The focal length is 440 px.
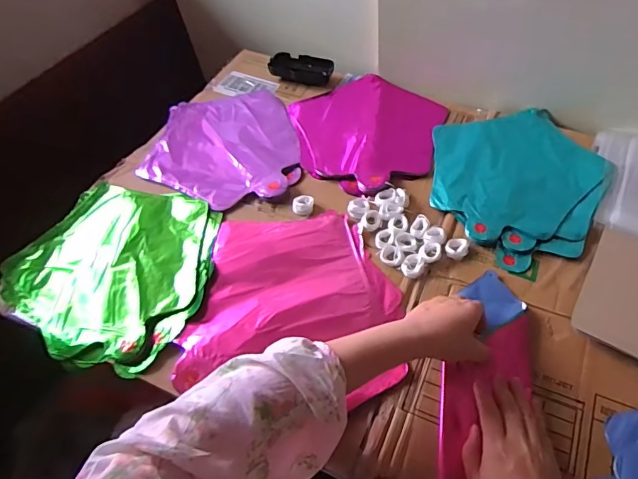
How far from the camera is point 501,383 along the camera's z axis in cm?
43.8

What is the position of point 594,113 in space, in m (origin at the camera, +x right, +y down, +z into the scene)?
(0.437, -0.198, 0.650)

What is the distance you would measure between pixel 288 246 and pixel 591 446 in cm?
39.9

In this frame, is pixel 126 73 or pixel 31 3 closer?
pixel 31 3

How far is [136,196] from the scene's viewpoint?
0.677m

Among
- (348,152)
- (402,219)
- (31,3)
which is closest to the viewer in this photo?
(402,219)

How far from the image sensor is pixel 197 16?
101.7 centimetres

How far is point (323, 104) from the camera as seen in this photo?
2.463 feet

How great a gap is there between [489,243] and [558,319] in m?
0.120

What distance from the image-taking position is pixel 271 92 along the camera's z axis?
783 millimetres

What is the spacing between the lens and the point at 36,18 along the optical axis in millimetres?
984

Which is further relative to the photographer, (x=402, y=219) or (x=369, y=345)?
(x=402, y=219)

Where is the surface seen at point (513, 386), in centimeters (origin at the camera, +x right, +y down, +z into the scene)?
(20.2, 15.3, 43.5)

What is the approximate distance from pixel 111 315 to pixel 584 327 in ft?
1.773

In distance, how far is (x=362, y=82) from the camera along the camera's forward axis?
30.96 inches

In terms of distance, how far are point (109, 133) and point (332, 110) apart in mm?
617

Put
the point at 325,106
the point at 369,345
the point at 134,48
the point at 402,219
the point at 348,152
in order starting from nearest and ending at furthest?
the point at 369,345 → the point at 402,219 → the point at 348,152 → the point at 325,106 → the point at 134,48

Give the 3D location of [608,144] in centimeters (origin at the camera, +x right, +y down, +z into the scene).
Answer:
(44.3, -14.4, 62.6)

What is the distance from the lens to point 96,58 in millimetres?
1016

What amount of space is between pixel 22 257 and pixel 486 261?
58.7 centimetres

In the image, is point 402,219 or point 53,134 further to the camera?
point 53,134

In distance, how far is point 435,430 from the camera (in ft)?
1.424

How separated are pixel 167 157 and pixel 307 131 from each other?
0.712ft
